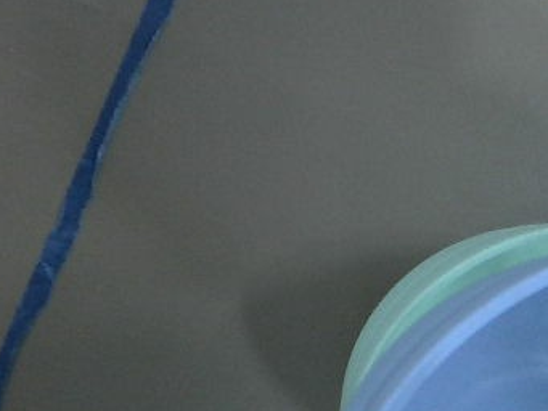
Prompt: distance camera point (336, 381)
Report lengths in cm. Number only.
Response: 30.1

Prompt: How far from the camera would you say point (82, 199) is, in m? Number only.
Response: 0.276

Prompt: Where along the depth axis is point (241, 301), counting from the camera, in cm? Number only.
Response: 29.1

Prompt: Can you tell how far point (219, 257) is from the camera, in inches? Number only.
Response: 11.3

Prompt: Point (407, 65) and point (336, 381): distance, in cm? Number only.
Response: 12.8

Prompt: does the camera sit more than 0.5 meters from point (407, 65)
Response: no

